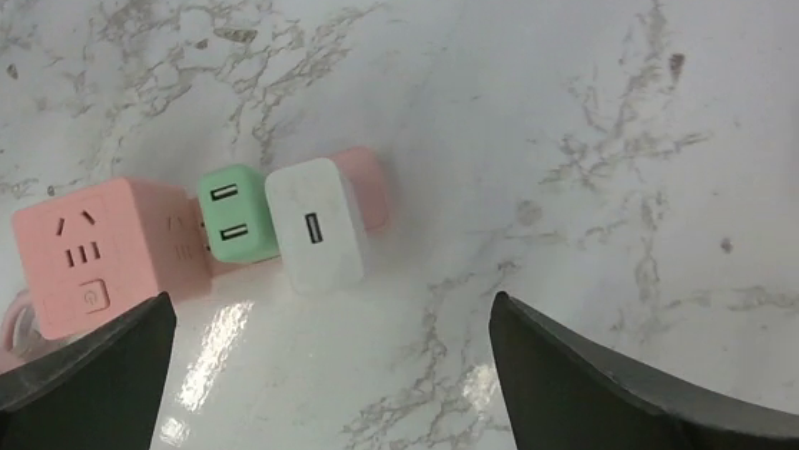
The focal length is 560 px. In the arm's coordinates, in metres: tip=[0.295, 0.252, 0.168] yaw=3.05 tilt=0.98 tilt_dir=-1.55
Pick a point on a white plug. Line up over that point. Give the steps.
White plug: pixel (317, 217)
Going straight down, the gripper lands at: (383, 300)
Gap right in the image ≈ -0.018 m
Gap up in the image ≈ 0.035 m
Image right, in the arm's axes = (cos(yaw), sin(yaw)) = (cos(3.05), sin(3.05)) = (-0.996, 0.091)
Image up, in the arm's axes = (-sin(yaw), cos(yaw)) = (-0.091, -0.996)
Move = gap right * image right + gap up * image up = -0.018 * (-0.996, 0.091) + 0.035 * (-0.091, -0.996) = (0.015, -0.036) m
Target = tip + move = (0.295, 0.252) + (0.015, -0.036) = (0.310, 0.216) m
Distance to move = sqrt(0.015^2 + (-0.036)^2) = 0.039 m
Lined up before the move (within 0.02 m)? 0.039 >= 0.02, so no
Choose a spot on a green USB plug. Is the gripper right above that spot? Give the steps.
Green USB plug: pixel (231, 194)
Going straight down, the gripper lands at: (383, 300)
Gap right in the image ≈ -0.059 m
Gap up in the image ≈ 0.048 m
Image right, in the arm's axes = (cos(yaw), sin(yaw)) = (cos(3.05), sin(3.05)) = (-0.996, 0.091)
Image up, in the arm's axes = (-sin(yaw), cos(yaw)) = (-0.091, -0.996)
Move = gap right * image right + gap up * image up = -0.059 * (-0.996, 0.091) + 0.048 * (-0.091, -0.996) = (0.054, -0.053) m
Target = tip + move = (0.295, 0.252) + (0.054, -0.053) = (0.349, 0.199) m
Distance to move = sqrt(0.054^2 + (-0.053)^2) = 0.076 m
Lined up (within 0.02 m)? 0.076 >= 0.02, so no
